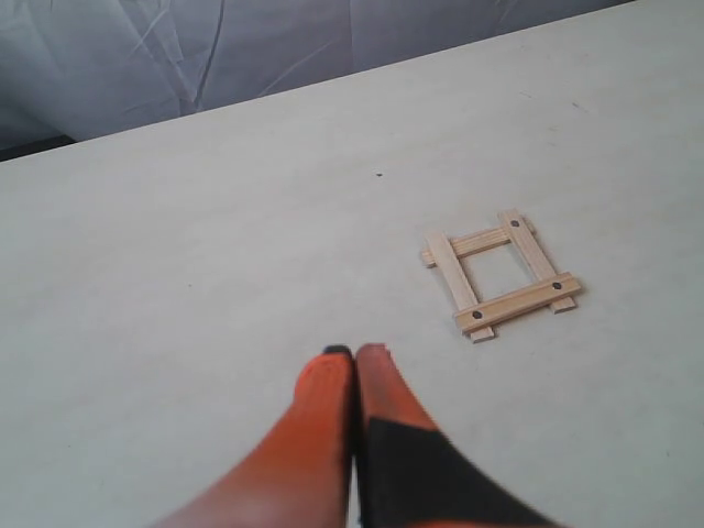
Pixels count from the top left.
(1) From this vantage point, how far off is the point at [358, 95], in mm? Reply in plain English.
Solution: The camera sees the point at [358, 95] at a depth of 662 millimetres.
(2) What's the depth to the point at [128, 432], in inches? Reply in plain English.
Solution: The distance between the lens and the point at [128, 432] is 15.4 inches.
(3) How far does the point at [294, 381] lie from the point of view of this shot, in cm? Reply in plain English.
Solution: The distance from the camera to the point at [294, 381] is 41.3 centimetres.
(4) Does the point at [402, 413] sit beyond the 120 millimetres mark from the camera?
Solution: no
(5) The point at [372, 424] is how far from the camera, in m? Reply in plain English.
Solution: From where the picture was taken, the point at [372, 424] is about 0.084 metres away.
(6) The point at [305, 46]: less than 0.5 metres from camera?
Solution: no
